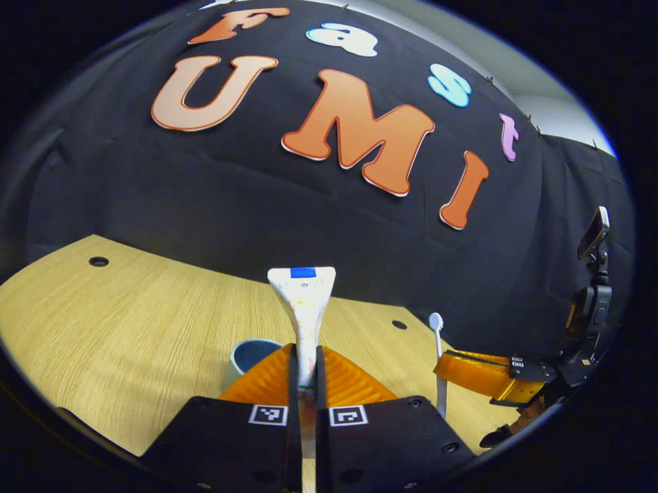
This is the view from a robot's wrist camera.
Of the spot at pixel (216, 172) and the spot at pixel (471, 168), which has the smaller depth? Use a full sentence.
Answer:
Looking at the spot at pixel (216, 172) and the spot at pixel (471, 168), the camera sits closer to the spot at pixel (216, 172).
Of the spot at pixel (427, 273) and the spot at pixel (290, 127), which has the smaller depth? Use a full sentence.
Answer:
Looking at the spot at pixel (427, 273) and the spot at pixel (290, 127), the camera sits closer to the spot at pixel (290, 127).
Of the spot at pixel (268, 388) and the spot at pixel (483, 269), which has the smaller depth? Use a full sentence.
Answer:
Looking at the spot at pixel (268, 388) and the spot at pixel (483, 269), the camera sits closer to the spot at pixel (268, 388).
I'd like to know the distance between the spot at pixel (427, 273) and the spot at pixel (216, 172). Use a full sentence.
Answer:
As the crow flies, the spot at pixel (427, 273) to the spot at pixel (216, 172) is 83.4 centimetres.
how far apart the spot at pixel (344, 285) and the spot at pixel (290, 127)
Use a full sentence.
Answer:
From the spot at pixel (344, 285) to the spot at pixel (290, 127) it is 58.3 centimetres.
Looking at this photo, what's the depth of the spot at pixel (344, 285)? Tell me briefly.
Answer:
The spot at pixel (344, 285) sits 73.6 centimetres from the camera.
